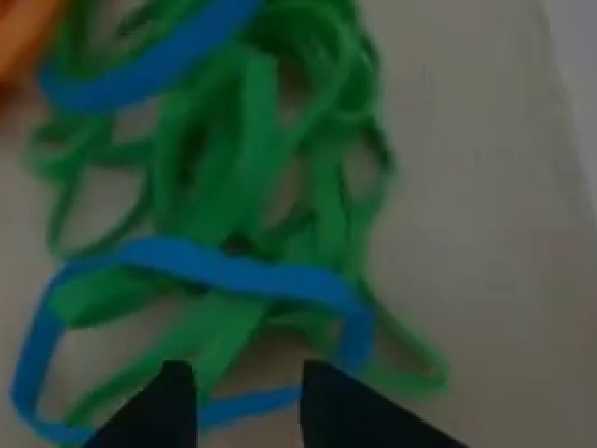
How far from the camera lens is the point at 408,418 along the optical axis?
3.35 inches

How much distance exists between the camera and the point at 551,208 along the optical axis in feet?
0.50

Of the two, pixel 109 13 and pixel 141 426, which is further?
pixel 109 13

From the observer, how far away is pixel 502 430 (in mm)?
145

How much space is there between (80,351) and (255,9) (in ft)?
0.26

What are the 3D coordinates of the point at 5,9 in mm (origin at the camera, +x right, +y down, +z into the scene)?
(-61, -45, 134)

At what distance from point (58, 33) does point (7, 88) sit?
0.02 meters

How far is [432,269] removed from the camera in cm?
14.8

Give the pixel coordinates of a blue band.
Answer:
(155, 257)

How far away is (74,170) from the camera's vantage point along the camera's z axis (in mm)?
140

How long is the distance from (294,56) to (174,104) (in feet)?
0.10

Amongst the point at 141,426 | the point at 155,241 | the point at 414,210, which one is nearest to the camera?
the point at 141,426

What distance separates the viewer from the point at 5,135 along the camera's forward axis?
14.0cm

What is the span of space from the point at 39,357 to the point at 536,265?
4.30 inches

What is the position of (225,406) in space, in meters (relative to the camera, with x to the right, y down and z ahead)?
(-0.016, 0.039, 0.137)

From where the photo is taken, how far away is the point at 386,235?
0.15 m

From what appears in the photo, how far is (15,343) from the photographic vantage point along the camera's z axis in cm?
13.4

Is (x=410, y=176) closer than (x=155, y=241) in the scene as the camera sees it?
No
